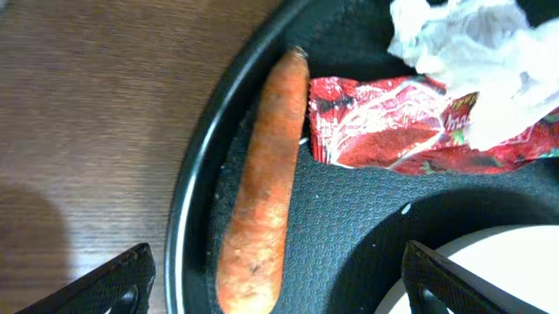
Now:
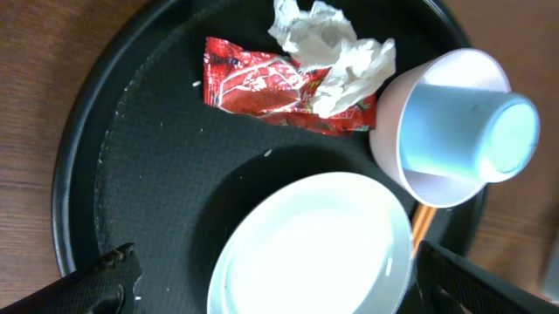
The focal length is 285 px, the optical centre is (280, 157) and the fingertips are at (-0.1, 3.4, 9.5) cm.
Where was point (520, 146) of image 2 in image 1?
out of view
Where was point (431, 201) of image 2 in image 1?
out of view
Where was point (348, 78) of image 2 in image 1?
[521, 86]
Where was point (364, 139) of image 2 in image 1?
[555, 167]
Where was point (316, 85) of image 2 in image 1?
[467, 105]
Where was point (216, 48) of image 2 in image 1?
[323, 91]
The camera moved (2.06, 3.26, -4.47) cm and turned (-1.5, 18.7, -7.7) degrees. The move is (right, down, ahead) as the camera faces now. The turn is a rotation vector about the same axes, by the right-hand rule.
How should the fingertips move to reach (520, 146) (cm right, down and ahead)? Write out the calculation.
Match in image 1: out of view, so can't triangulate
Depth by eye ≈ 18.4 cm
Right of the camera ≈ 15.7 cm
Down from the camera ≈ -0.7 cm
From the fingertips = (right, down, depth) − fingertips = (15.7, -0.7, 18.4) − (-0.1, 3.4, 9.5) = (15.8, -4.1, 8.9) cm
Between the fingers? no
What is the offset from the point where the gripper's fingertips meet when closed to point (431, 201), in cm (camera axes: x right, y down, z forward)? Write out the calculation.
Match in image 1: out of view, so can't triangulate
Depth by eye ≈ 23.3 cm
Right of the camera = (x − centre x) × depth ÷ focal length = (431 − 280) × 23.3 ÷ 285 = 12.3 cm
Down from the camera = (y − centre y) × depth ÷ focal length = (201 − 157) × 23.3 ÷ 285 = 3.6 cm
From the fingertips = (right, down, depth) − fingertips = (12.3, 3.6, 23.3) − (-0.1, 3.4, 9.5) = (12.4, 0.2, 13.8) cm
Between the fingers? no
